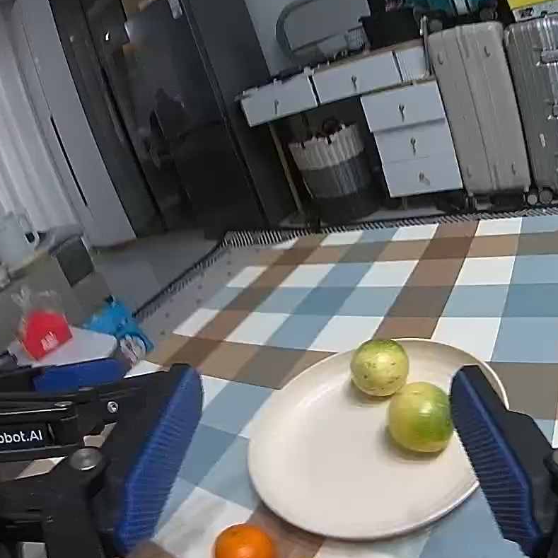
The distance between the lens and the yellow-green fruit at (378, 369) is 34 centimeters.
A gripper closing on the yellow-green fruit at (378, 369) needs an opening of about 5 centimeters.
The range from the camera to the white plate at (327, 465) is 31 centimeters.
